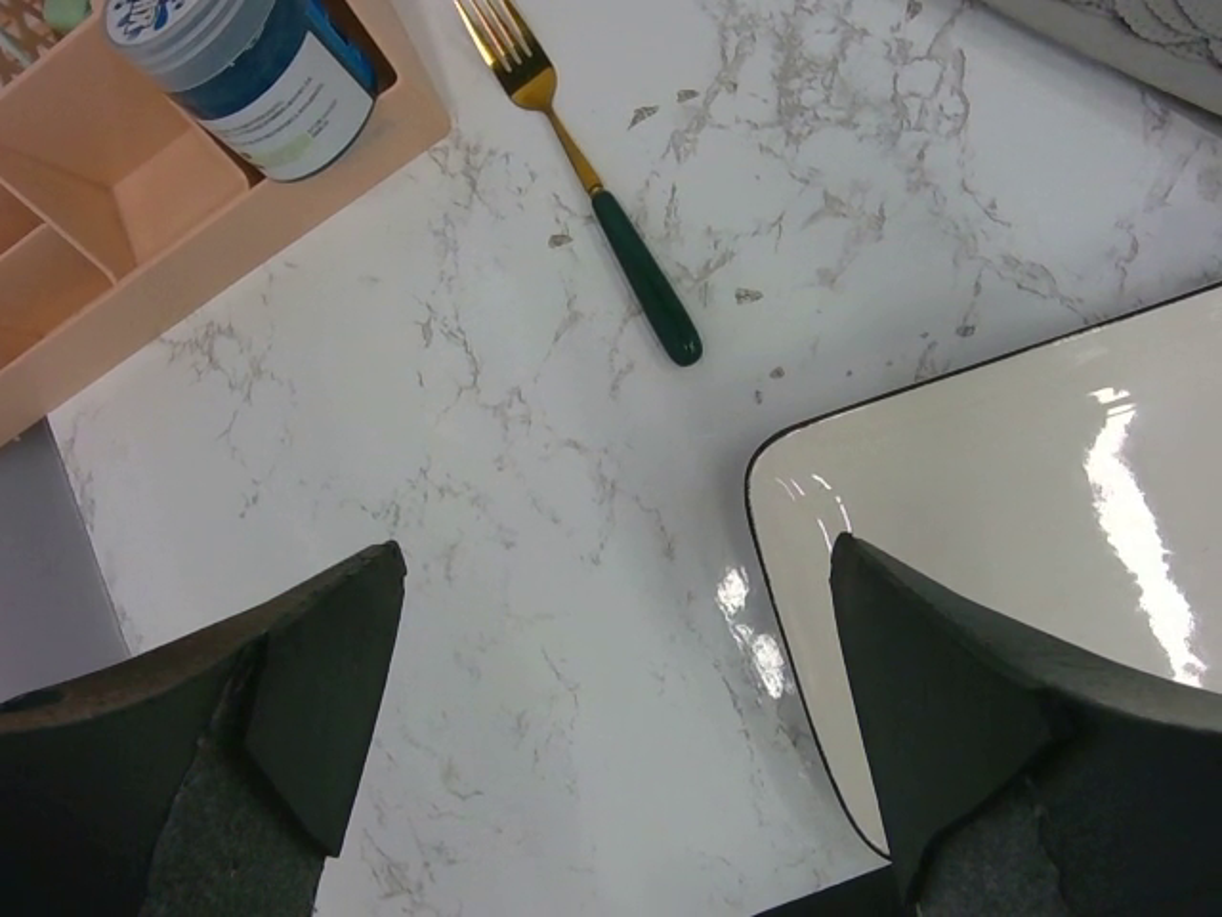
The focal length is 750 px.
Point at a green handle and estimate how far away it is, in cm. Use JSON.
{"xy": [663, 310], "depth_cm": 29.7}
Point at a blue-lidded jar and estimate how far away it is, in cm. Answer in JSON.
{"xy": [264, 71], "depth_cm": 25.9}
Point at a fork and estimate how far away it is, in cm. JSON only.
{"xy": [503, 37], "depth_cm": 32.9}
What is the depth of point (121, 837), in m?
0.067
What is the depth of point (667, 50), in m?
0.314
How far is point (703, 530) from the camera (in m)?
0.300
